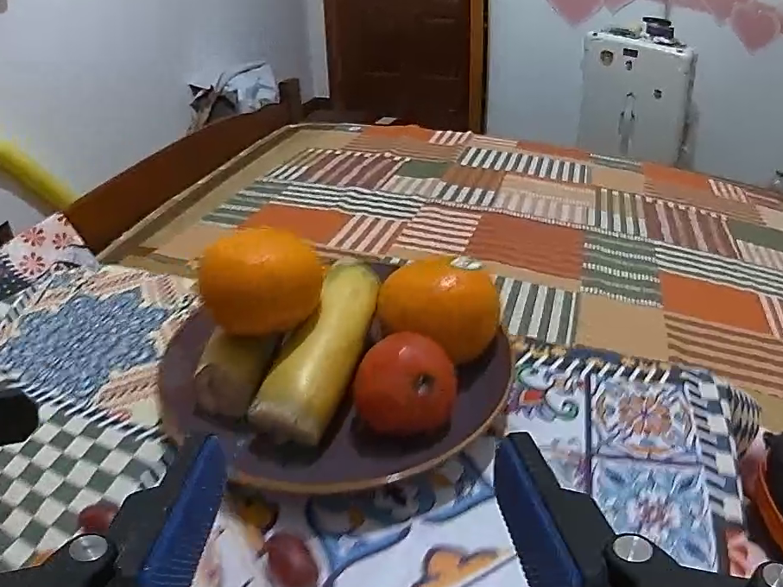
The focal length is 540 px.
check: width of the red-orange tomato-like fruit located at x=407, y=378 < 2.8 centimeters?
1. Yes 2. No
2.

Would you say the red fruit located at x=292, y=564 or the red-orange tomato-like fruit located at x=407, y=378 is farther from the camera?
1. the red fruit 2. the red-orange tomato-like fruit
2.

